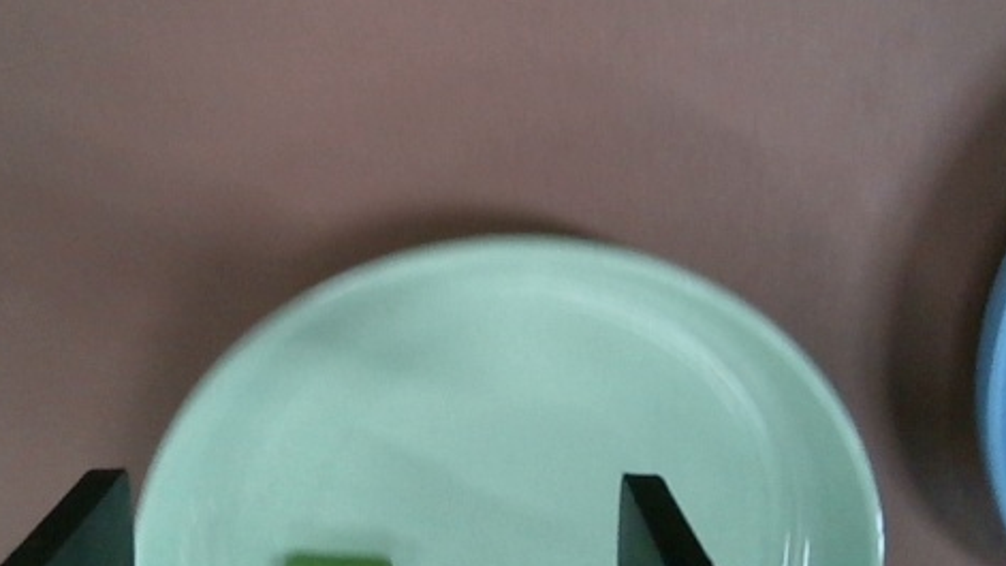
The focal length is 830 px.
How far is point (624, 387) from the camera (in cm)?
22.6
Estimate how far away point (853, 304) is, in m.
0.23
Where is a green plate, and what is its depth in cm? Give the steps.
Position in the image: (443, 413)
Edge pixels: (152, 474), (870, 474)
Span in pixels = 870 - 152 = 718 px
True span ~ 18.4 cm
Depth = focal length * true span / span in pixels = 830 * 18.4 / 718 = 21.3 cm
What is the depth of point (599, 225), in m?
0.22
